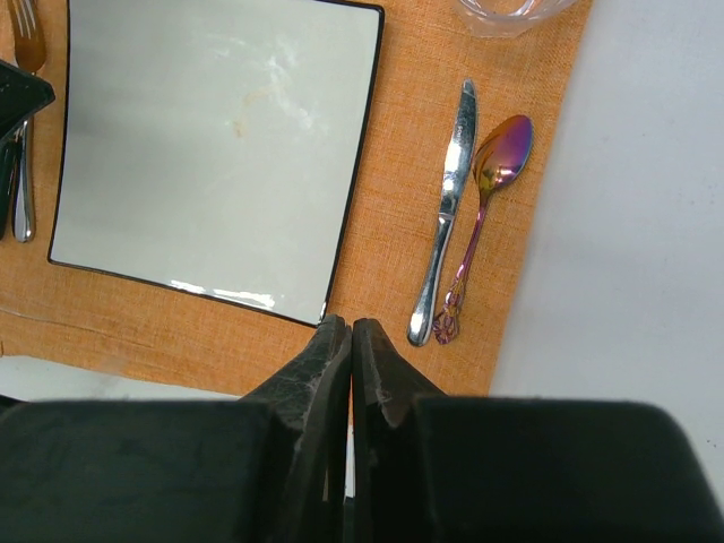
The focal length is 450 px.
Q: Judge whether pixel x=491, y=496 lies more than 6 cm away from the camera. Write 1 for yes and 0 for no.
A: 0
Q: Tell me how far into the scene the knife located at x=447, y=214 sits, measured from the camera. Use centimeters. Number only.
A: 31.1
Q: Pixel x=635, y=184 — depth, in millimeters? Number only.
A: 298
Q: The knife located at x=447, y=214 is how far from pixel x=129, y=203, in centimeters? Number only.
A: 23.7
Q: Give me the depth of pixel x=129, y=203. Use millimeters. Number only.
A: 333
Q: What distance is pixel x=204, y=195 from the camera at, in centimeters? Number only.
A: 32.7
